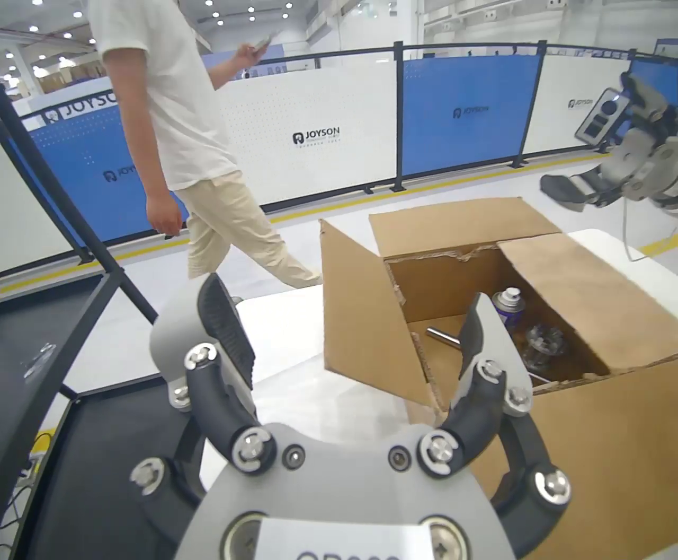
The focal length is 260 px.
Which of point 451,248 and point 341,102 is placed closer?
point 451,248

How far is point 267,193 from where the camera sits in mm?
2201

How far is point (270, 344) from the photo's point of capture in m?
0.480

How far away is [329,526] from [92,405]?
0.931 m

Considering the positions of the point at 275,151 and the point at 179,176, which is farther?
the point at 275,151

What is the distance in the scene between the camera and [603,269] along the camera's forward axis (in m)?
0.321

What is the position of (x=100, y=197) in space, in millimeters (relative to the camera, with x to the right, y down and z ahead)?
(-1828, -617, 1778)

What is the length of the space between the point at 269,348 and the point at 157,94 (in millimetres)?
729

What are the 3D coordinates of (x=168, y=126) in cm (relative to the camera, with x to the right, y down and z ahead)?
(-49.3, -42.6, 66.9)

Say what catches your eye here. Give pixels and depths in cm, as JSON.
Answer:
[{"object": "metal rod", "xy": [442, 334], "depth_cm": 43.5}, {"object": "spray can", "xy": [505, 306], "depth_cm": 36.5}]

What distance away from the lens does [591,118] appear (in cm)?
29.1

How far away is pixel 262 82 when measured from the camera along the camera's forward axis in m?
1.747

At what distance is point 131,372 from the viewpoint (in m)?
1.139

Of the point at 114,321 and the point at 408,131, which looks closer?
the point at 114,321

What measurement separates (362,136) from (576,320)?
2257mm

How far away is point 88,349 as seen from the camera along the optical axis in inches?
50.02

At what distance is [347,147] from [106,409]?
223.5 centimetres

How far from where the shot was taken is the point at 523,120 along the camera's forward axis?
2333 millimetres
